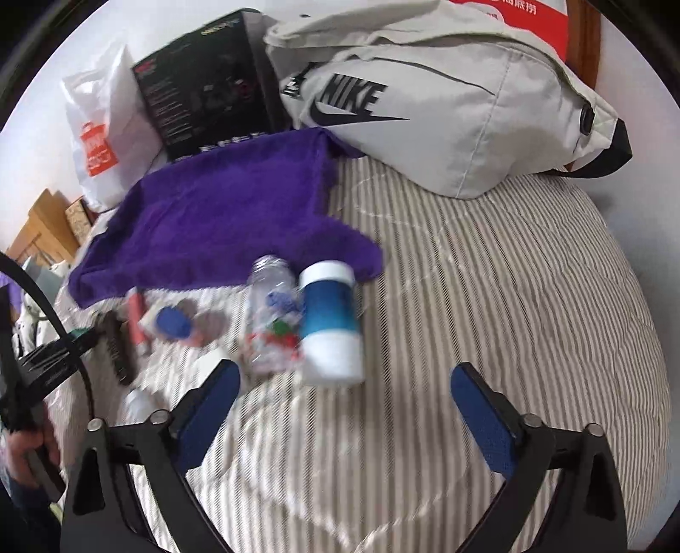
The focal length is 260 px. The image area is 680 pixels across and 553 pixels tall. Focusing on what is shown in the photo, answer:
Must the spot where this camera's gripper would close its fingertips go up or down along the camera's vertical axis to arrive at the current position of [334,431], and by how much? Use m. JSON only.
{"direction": "down", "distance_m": 0.050}

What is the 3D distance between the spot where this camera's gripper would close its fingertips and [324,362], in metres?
0.015

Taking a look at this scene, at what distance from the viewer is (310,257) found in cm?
18.7

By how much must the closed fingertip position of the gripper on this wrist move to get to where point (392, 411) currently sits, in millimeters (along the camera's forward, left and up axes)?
(15, -27, -37)

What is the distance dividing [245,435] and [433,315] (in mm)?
152

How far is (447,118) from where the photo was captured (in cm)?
17.1

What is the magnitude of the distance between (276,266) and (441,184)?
0.175 m

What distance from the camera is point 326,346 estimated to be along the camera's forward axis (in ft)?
0.458

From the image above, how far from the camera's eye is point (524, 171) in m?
0.207

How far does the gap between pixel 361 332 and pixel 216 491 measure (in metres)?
0.154

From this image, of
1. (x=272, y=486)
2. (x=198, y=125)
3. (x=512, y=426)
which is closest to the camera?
(x=512, y=426)

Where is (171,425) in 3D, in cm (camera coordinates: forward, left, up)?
(6.1, 5.5, -4.3)

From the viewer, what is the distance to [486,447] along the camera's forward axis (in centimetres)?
7.0

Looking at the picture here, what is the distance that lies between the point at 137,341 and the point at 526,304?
13.17 inches

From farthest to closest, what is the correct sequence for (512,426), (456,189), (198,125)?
(198,125), (456,189), (512,426)

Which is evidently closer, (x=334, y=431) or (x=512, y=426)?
(x=512, y=426)

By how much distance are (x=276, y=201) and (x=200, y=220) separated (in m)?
0.095

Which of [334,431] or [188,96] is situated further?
[188,96]

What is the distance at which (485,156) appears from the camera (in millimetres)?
184

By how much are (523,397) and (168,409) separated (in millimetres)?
259

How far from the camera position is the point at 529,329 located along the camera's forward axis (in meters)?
0.159

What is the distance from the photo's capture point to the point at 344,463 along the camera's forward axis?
0.423 feet

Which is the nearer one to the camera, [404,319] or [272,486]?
[272,486]

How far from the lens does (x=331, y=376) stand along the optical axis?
0.435 feet

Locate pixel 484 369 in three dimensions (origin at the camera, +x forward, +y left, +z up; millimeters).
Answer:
(149, -92, -53)

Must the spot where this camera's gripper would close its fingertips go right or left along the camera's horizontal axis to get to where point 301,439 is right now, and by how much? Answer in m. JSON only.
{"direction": "left", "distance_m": 0.028}

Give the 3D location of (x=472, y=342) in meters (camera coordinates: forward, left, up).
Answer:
(0.161, -0.087, -0.036)
